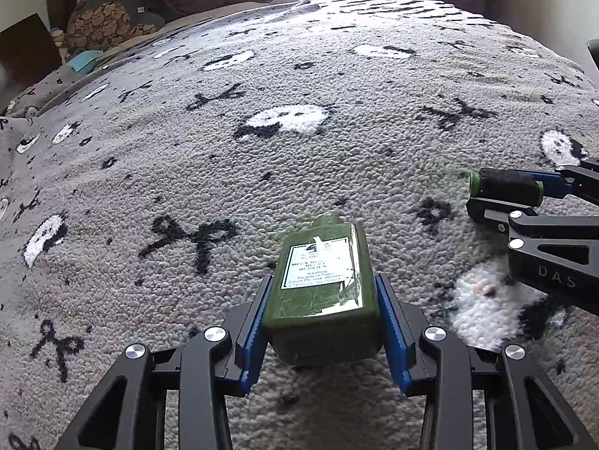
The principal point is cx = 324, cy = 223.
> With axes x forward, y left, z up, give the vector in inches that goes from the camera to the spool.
[6.0, -4.6, 0.6]
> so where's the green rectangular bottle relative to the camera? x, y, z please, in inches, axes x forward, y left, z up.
[3.8, 0.1, -1.0]
